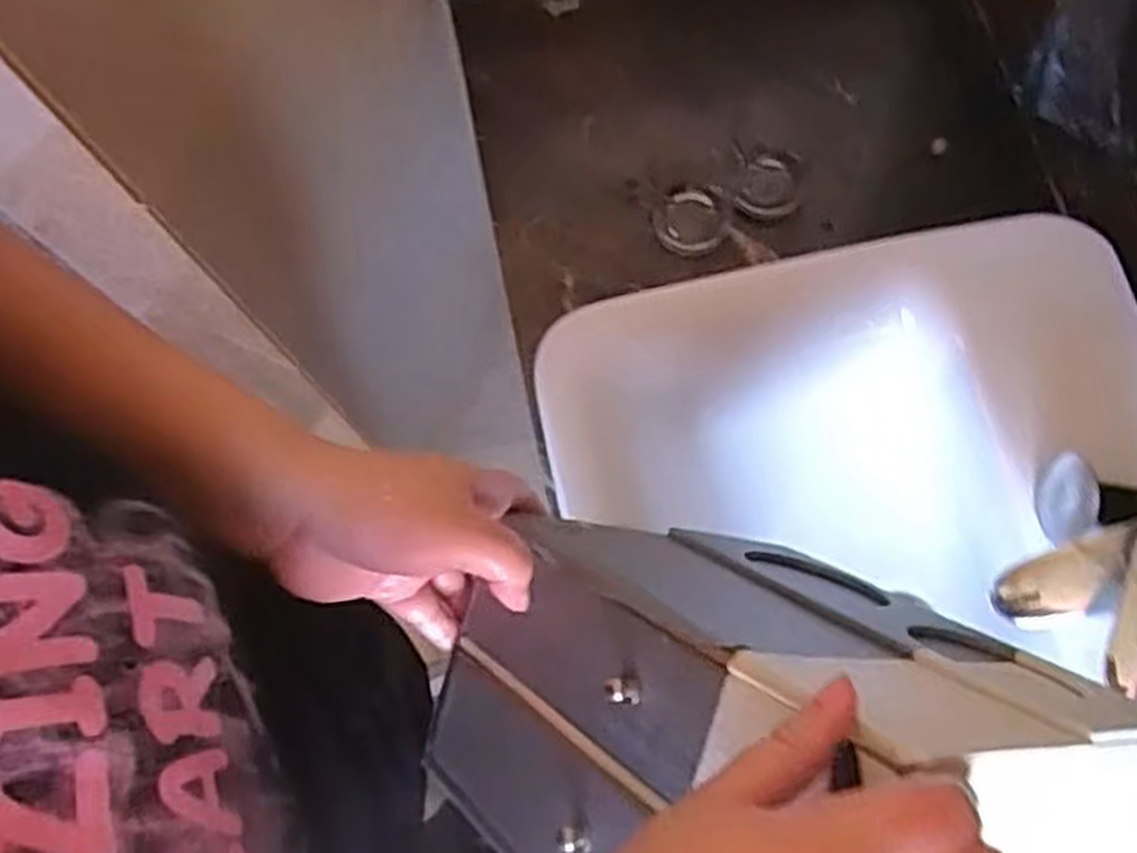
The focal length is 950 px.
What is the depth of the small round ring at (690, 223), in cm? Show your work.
Endpoints: (652, 223), (728, 223)
Physical span ≈ 6.4 cm
Span in the image = 728 - 652 = 76 px
Depth = focal length * physical span / span in the image = 950 * 6.4 / 76 = 80.0 cm
